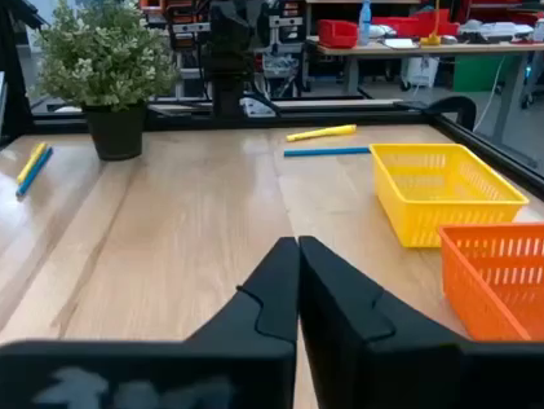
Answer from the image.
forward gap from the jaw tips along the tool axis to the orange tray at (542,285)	0.189 meters
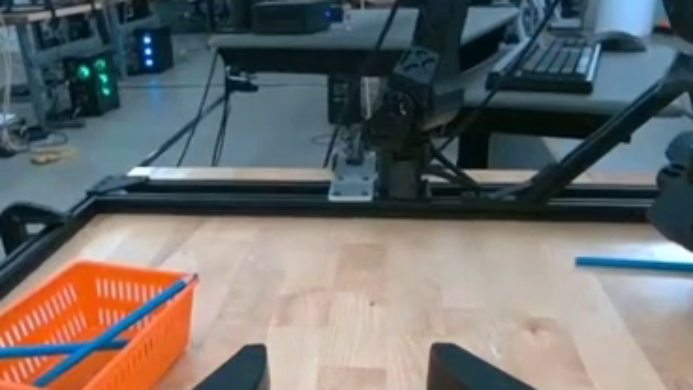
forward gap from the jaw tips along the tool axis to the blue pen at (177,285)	0.318 meters
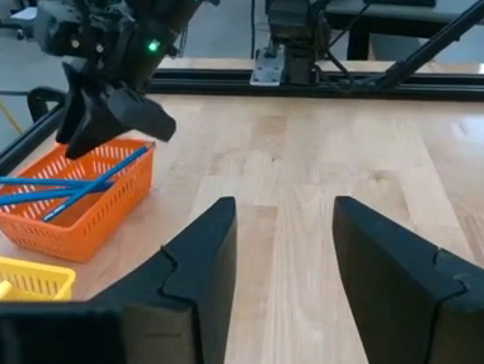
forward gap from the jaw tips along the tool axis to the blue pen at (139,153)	0.328 meters
